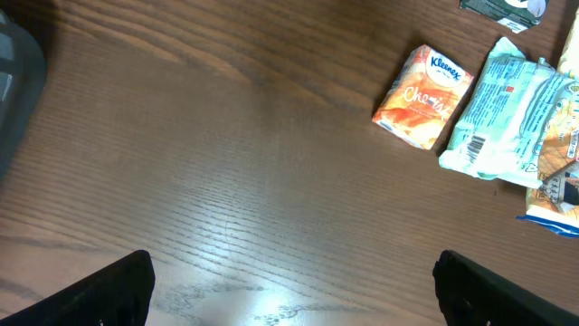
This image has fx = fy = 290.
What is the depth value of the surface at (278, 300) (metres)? The surface at (278, 300) sits about 0.284 metres away.
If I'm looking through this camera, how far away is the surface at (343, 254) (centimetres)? Somewhere near 28.3 centimetres.
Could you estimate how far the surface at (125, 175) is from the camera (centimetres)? About 26.4 centimetres.
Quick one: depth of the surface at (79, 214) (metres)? The depth is 0.265 metres.
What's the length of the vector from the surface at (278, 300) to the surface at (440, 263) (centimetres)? About 22.5 centimetres.
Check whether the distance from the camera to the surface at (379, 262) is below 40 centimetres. yes
